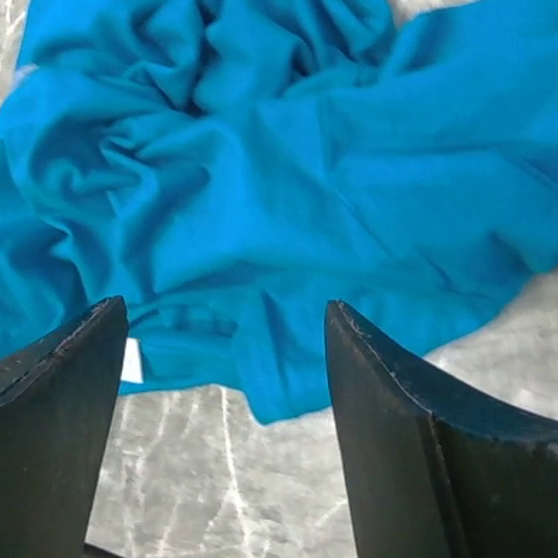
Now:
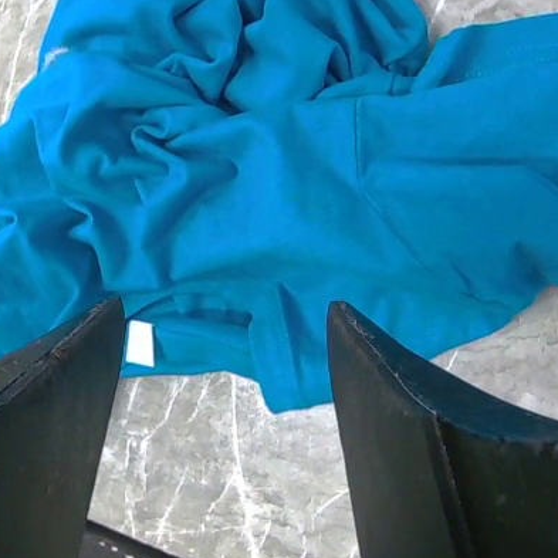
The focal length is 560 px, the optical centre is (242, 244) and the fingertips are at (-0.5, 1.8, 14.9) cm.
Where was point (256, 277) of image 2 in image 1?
[237, 284]
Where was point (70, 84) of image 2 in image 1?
[37, 100]
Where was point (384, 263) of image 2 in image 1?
[357, 261]
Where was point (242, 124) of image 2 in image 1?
[208, 127]
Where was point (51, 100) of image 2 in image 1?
[21, 118]
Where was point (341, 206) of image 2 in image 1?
[311, 205]
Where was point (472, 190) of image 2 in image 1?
[446, 179]
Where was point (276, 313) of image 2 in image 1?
[259, 320]
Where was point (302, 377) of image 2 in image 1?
[288, 386]
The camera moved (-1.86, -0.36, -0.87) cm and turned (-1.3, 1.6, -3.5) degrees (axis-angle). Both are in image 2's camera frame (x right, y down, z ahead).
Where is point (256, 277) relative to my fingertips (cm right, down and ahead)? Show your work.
Match in image 1: (237, 284)
Lens distortion: small
Corrected for the turn = (237, 284) rotated by (1.3, -1.6, 3.5) degrees = (219, 270)
Shift in x = 219 - 256 = -37 px
Pixels from centre = 219 - 242 = -23 px
Depth = (focal length * move right - pixels from centre * move ahead) / shift = (560 * (-1.86) - (-23) * (-0.87)) / (-37) = (-1041.6 - 20.01) / (-37) = -1061.61 / (-37) = 28.7 cm
Right of the camera = (x - centre x) * depth / focal length = (256 - 242) * 28.7 / 560 = 0.7 cm
Down from the camera = (y - centre y) * depth / focal length = (277 - 244) * 28.7 / 560 = 1.7 cm
Offset = (right, down, depth) - fingertips = (0.7, 1.7, 28.7) - (-0.5, 1.8, 14.9) = (1.2, -0.1, 13.8) cm
Between the fingers? no
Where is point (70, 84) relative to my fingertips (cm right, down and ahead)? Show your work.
Match in image 1: (37, 100)
Lens distortion: small
Corrected for the turn = (37, 100) rotated by (1.3, -1.6, 3.5) degrees = (27, 72)
Shift in x = 27 - 70 = -43 px
Pixels from centre = 27 - 242 = -215 px
Depth = (focal length * move right - pixels from centre * move ahead) / shift = (560 * (-1.86) - (-215) * (-0.87)) / (-43) = (-1041.6 - 187.05) / (-43) = -1228.65 / (-43) = 28.6 cm
Right of the camera = (x - centre x) * depth / focal length = (70 - 242) * 28.6 / 560 = -8.8 cm
Down from the camera = (y - centre y) * depth / focal length = (84 - 244) * 28.6 / 560 = -8.2 cm
Offset = (right, down, depth) - fingertips = (-8.8, -8.2, 28.6) - (-0.5, 1.8, 14.9) = (-8.3, -10.0, 13.7) cm
Between the fingers? no
